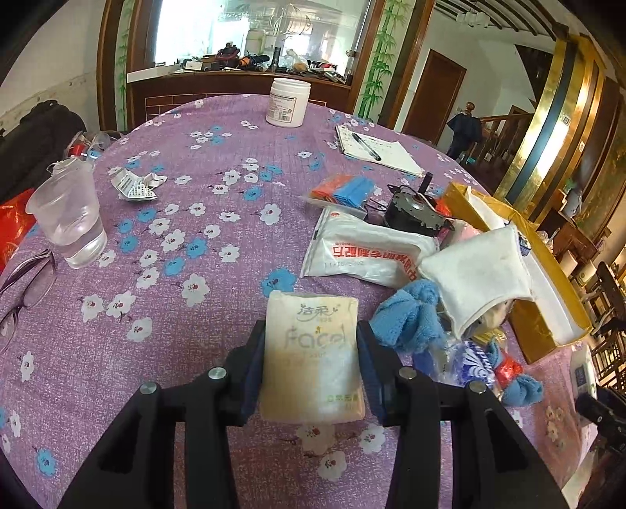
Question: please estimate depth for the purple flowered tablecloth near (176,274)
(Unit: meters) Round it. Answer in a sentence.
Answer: Looking through the camera, the purple flowered tablecloth near (176,274) is about 0.17 m away.

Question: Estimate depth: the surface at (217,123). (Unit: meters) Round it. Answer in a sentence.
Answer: The distance between the camera and the surface at (217,123) comes out to 0.41 m.

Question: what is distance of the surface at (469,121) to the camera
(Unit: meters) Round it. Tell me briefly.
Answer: The depth of the surface at (469,121) is 2.13 m.

